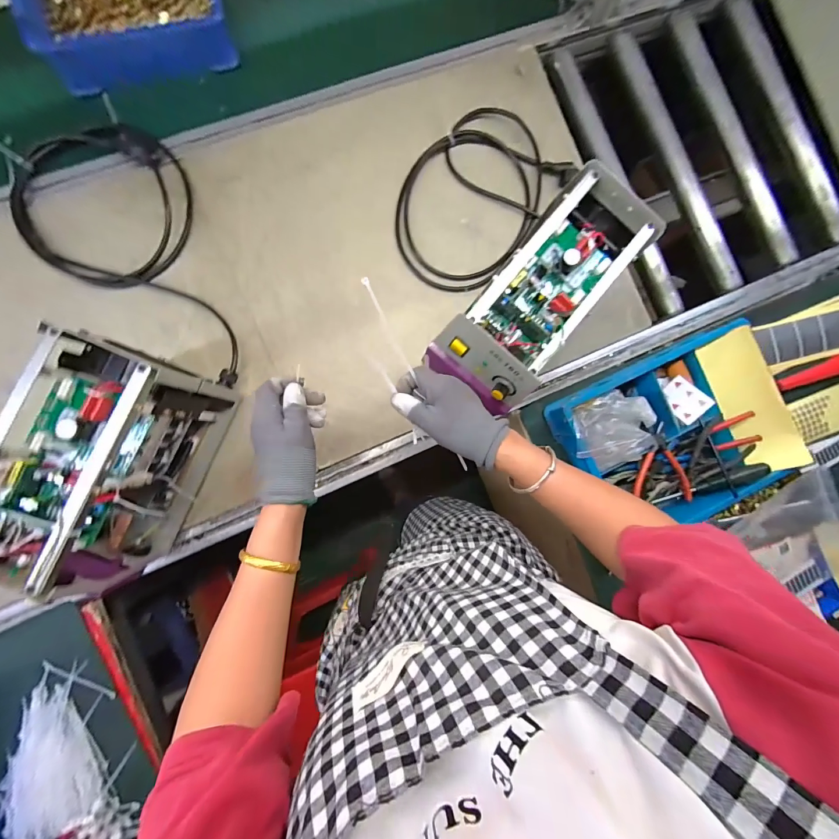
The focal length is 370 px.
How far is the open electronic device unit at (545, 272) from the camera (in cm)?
50.1
